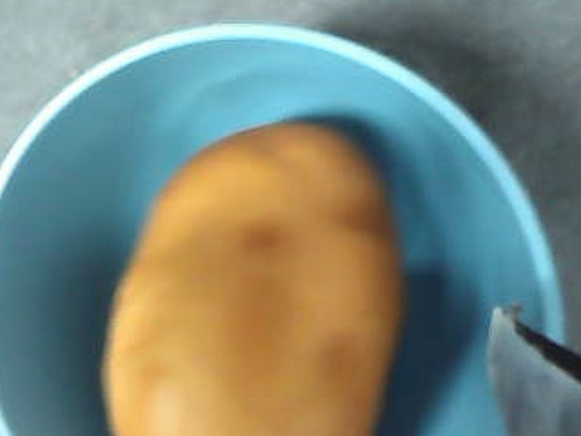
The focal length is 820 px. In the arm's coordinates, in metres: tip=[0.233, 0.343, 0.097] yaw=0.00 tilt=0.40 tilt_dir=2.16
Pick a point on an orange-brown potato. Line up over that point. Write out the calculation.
Orange-brown potato: at (255, 329)
Spot straight below the gripper: (242, 312)
Error right in the image ≈ 0.002 m
Error up in the image ≈ -0.003 m
Image right, in the arm's axes = (cos(yaw), sin(yaw)) = (cos(0.00), sin(0.00)) = (1.000, 0.000)
Image up, in the arm's axes = (-sin(yaw), cos(yaw)) = (0.000, 1.000)
Move = error right × image right + error up × image up = 0.002 × (1.000, 0.000) + (-0.003) × (0.000, 1.000) = (0.002, -0.003) m
Goal = tip + move = (0.233, 0.343) + (0.002, -0.003) = (0.235, 0.340) m
Distance to move = √(0.002² + (-0.003)²) = 0.004 m
Already lined up (within 0.02 m)? 0.004 < 0.02, so yes
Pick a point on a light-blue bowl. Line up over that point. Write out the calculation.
Light-blue bowl: at (53, 287)
Spot straight below the gripper: (242, 312)
Error right in the image ≈ -0.052 m
Error up in the image ≈ -0.004 m
Image right, in the arm's axes = (cos(yaw), sin(yaw)) = (cos(0.00), sin(0.00)) = (1.000, 0.000)
Image up, in the arm's axes = (-sin(yaw), cos(yaw)) = (0.000, 1.000)
Move = error right × image right + error up × image up = -0.052 × (1.000, 0.000) + (-0.004) × (0.000, 1.000) = (-0.052, -0.004) m
Goal = tip + move = (0.233, 0.343) + (-0.052, -0.004) = (0.181, 0.339) m
Distance to move = √((-0.052)² + (-0.004)²) = 0.052 m
Already lined up (within 0.02 m)? 0.052 ≥ 0.02, so no
